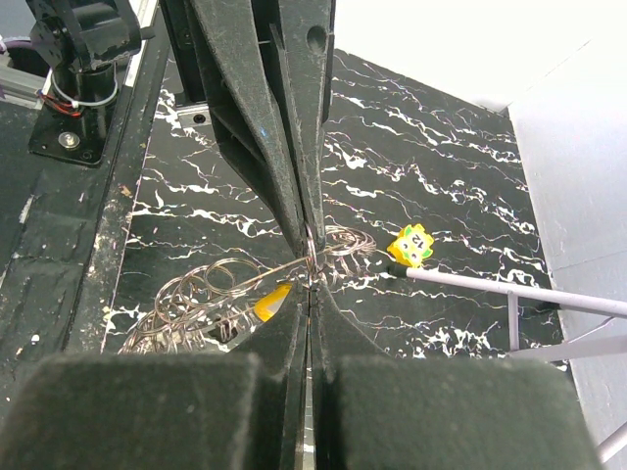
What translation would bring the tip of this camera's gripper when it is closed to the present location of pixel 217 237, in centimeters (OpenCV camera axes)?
(-11.4, -2.2, 31.0)

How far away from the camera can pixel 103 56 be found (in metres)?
0.367

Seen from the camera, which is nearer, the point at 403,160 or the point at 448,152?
the point at 403,160

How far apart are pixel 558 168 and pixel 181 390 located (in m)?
0.864

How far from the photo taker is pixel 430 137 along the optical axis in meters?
0.703

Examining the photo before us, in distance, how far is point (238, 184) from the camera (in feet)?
1.630

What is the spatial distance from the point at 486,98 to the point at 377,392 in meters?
0.961

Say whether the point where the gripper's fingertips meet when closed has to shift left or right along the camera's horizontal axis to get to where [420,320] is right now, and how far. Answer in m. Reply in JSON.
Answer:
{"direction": "right", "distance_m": 0.152}

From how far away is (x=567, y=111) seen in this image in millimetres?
738

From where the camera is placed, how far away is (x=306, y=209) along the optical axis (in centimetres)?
15.0

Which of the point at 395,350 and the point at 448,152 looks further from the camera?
the point at 448,152

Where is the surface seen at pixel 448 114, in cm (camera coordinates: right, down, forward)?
(26.4, -24.6, 75.3)

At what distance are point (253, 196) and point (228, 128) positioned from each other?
1.090 feet

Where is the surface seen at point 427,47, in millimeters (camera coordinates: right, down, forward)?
(220, -371, 739)

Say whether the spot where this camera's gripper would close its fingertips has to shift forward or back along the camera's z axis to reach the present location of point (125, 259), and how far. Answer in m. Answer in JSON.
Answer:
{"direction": "forward", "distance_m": 0.257}

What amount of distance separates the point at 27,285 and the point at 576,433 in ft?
1.462

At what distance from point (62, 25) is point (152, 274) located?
0.797 ft

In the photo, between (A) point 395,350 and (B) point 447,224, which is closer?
(A) point 395,350

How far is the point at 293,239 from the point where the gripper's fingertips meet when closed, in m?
0.021

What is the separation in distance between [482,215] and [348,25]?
0.423 metres

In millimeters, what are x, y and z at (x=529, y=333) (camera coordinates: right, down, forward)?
(355, 156, 627)

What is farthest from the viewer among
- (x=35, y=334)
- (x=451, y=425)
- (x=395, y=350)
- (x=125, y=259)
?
(x=395, y=350)

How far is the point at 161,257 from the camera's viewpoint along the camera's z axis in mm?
422

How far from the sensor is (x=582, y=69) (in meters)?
0.725

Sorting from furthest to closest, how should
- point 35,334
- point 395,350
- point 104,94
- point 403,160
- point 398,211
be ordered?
point 403,160 > point 398,211 > point 395,350 > point 104,94 > point 35,334

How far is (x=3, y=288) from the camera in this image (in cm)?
35.3

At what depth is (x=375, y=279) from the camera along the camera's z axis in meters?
0.535
